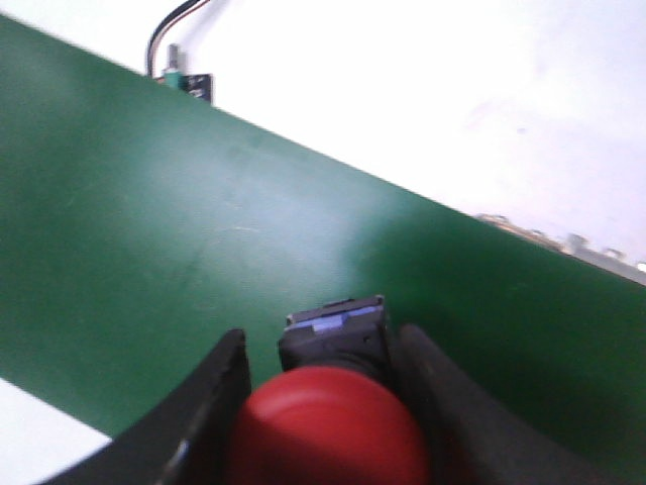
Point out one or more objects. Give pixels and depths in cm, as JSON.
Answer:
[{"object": "green conveyor belt", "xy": [202, 233], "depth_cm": 21.3}, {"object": "red button", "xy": [327, 429], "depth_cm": 8.3}]

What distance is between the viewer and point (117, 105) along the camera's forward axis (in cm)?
21.8

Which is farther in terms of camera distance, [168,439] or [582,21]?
[582,21]

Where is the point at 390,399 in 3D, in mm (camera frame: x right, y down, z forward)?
(12, 30, 88)

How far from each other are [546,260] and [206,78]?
0.199 meters

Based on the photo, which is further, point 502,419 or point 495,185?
point 495,185

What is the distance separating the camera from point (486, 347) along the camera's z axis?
19.7 cm

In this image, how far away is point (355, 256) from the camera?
0.669 feet

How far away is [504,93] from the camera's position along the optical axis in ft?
0.873

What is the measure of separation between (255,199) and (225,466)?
0.135 meters

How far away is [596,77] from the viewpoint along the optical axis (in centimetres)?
26.1

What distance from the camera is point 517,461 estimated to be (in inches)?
2.55

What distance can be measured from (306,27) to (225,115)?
0.100m

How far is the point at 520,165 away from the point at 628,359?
0.111 meters

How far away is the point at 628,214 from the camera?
25.5cm

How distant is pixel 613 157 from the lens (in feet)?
0.845

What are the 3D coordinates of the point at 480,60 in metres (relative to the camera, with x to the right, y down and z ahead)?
(0.086, -0.091, 0.268)

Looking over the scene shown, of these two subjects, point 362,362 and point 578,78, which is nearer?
point 362,362
